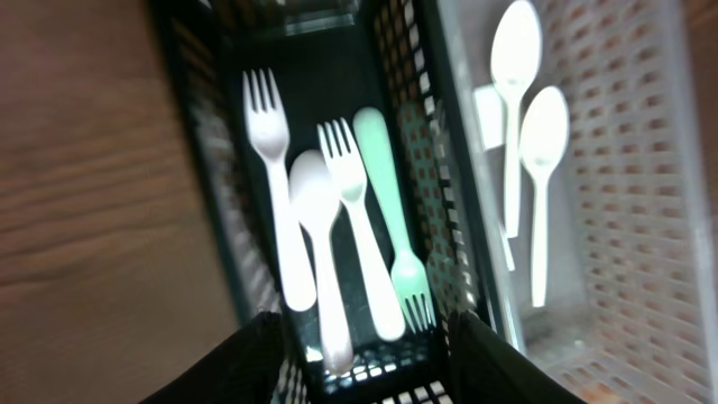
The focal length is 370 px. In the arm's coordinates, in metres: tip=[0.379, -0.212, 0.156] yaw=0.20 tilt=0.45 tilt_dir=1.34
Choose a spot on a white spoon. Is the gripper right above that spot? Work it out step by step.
White spoon: at (318, 247)
Spot straight below the gripper: (314, 240)
Offset right in the picture ≈ 0.002 m
Offset up in the picture ≈ -0.005 m
Picture right, in the arm's axes = (cos(yaw), sin(yaw)) = (cos(0.20), sin(0.20)) = (0.980, 0.199)
Picture up, in the arm's axes = (-sin(yaw), cos(yaw)) = (-0.199, 0.980)
Move = offset right × picture right + offset up × picture up = 0.002 × (0.980, 0.199) + (-0.005) × (-0.199, 0.980) = (0.003, -0.005) m
Target = tip + move = (0.379, -0.212) + (0.003, -0.005) = (0.382, -0.217) m
Distance to move = √(0.003² + (-0.005)²) = 0.006 m
Lined up (within 0.02 m)? 0.006 < 0.02, so yes
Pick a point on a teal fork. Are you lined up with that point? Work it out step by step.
Teal fork: at (392, 213)
Spot straight below the gripper: (314, 240)
Offset right in the picture ≈ 0.053 m
Offset up in the picture ≈ 0.018 m
Picture right, in the arm's axes = (cos(yaw), sin(yaw)) = (cos(0.20), sin(0.20)) = (0.980, 0.199)
Picture up, in the arm's axes = (-sin(yaw), cos(yaw)) = (-0.199, 0.980)
Move = offset right × picture right + offset up × picture up = 0.053 × (0.980, 0.199) + 0.018 × (-0.199, 0.980) = (0.048, 0.028) m
Target = tip + move = (0.379, -0.212) + (0.048, 0.028) = (0.427, -0.184) m
Distance to move = √(0.048² + 0.028²) = 0.056 m
Lined up (within 0.02 m)? 0.056 ≥ 0.02, so no
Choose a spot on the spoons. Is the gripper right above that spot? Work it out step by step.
Spoons: at (544, 131)
Spot straight below the gripper: (314, 240)
Offset right in the picture ≈ 0.172 m
Offset up in the picture ≈ 0.079 m
Picture right, in the arm's axes = (cos(yaw), sin(yaw)) = (cos(0.20), sin(0.20)) = (0.980, 0.199)
Picture up, in the arm's axes = (-sin(yaw), cos(yaw)) = (-0.199, 0.980)
Move = offset right × picture right + offset up × picture up = 0.172 × (0.980, 0.199) + 0.079 × (-0.199, 0.980) = (0.153, 0.112) m
Target = tip + move = (0.379, -0.212) + (0.153, 0.112) = (0.532, -0.100) m
Distance to move = √(0.153² + 0.112²) = 0.190 m
Lined up (within 0.02 m)? 0.190 ≥ 0.02, so no
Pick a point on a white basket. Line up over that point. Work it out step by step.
White basket: at (628, 225)
Spot straight below the gripper: (314, 240)
Offset right in the picture ≈ 0.211 m
Offset up in the picture ≈ 0.012 m
Picture right, in the arm's axes = (cos(yaw), sin(yaw)) = (cos(0.20), sin(0.20)) = (0.980, 0.199)
Picture up, in the arm's axes = (-sin(yaw), cos(yaw)) = (-0.199, 0.980)
Move = offset right × picture right + offset up × picture up = 0.211 × (0.980, 0.199) + 0.012 × (-0.199, 0.980) = (0.204, 0.054) m
Target = tip + move = (0.379, -0.212) + (0.204, 0.054) = (0.583, -0.158) m
Distance to move = √(0.204² + 0.054²) = 0.211 m
Lined up before moving (within 0.02 m)? 0.211 ≥ 0.02, so no
